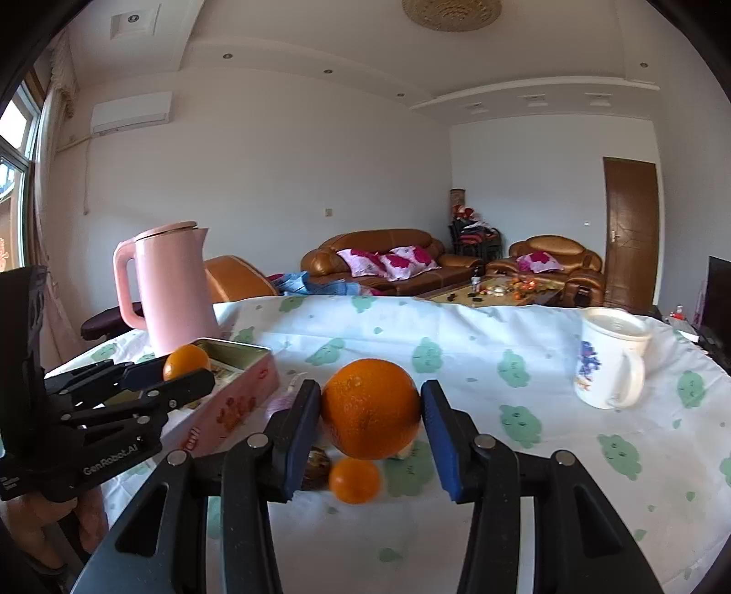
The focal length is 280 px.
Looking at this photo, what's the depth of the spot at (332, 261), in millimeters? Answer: 2630 mm
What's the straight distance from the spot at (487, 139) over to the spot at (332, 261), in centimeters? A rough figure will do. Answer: 336 cm
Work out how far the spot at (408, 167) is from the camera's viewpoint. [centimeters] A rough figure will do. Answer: 358 cm
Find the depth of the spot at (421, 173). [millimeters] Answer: 3761 mm
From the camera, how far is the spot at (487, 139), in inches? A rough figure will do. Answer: 141 in
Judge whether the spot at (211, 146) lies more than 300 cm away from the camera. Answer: nope
